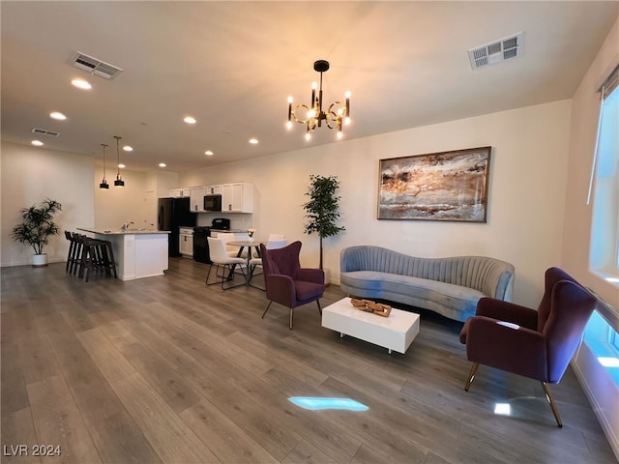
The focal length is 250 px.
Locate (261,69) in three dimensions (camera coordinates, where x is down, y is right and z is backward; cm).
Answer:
(-165, -48, -252)

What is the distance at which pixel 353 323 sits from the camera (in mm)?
2512

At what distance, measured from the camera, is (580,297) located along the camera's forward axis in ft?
5.09

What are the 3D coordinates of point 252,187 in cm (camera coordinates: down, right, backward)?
(-118, -148, -651)

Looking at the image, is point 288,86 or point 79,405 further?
point 288,86

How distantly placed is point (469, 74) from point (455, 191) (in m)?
1.64

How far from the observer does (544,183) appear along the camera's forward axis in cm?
318

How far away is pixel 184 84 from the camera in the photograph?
2.86 m

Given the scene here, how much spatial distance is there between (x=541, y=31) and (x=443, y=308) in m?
2.73

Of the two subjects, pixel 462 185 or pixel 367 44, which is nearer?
pixel 367 44

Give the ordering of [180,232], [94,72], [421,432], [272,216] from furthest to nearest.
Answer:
[180,232] > [272,216] > [94,72] > [421,432]

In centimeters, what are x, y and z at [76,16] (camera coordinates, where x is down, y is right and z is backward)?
(-165, -179, -191)

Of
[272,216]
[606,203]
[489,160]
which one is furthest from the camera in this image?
[272,216]

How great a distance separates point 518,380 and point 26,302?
598 cm

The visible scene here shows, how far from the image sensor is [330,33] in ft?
6.59

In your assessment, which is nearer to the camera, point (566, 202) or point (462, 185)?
point (566, 202)

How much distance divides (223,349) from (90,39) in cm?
304

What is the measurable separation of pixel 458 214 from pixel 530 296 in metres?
1.38

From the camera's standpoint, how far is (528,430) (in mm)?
1617

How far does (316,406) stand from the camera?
5.83 ft

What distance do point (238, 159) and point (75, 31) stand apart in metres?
4.66

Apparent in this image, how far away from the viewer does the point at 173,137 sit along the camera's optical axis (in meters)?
4.86

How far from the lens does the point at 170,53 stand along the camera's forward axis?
2.32 metres
